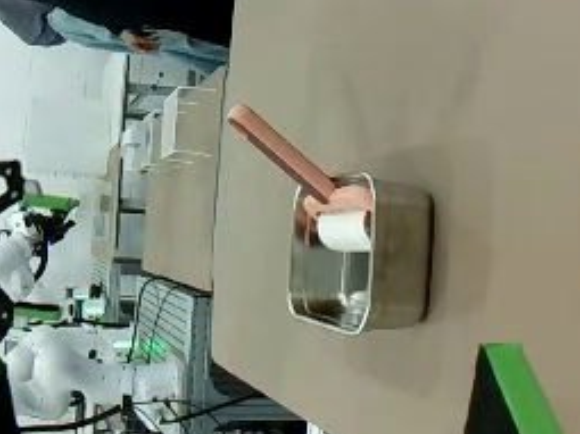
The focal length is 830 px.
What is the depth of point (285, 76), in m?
1.024
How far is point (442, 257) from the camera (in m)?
0.613
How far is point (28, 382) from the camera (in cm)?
199.2
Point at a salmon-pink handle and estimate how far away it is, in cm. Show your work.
Pixel: (246, 121)
Edges: (231, 109), (331, 195)
Apparent span = √((331 - 231)² + (195 - 109)²) = 132 px
Actual span ≈ 10.9 cm
Distance from the camera = focal length · actual span / apparent span = 830 · 10.9 / 132 = 68.5 cm
